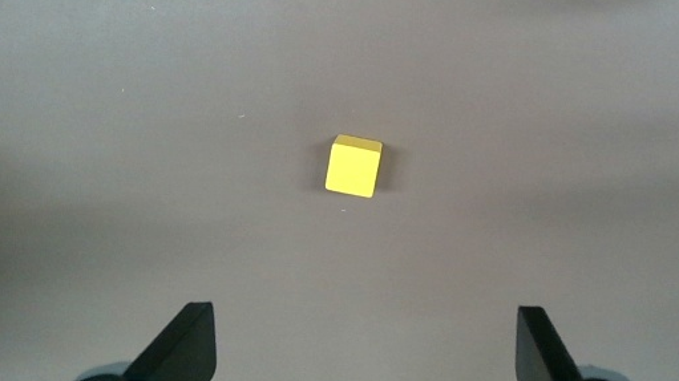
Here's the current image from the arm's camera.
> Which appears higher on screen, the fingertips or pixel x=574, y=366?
the fingertips
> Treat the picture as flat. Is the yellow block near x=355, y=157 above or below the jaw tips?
above
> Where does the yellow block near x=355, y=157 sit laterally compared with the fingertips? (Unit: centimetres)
left 3.6
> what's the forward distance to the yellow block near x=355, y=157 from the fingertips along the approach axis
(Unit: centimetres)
36.0
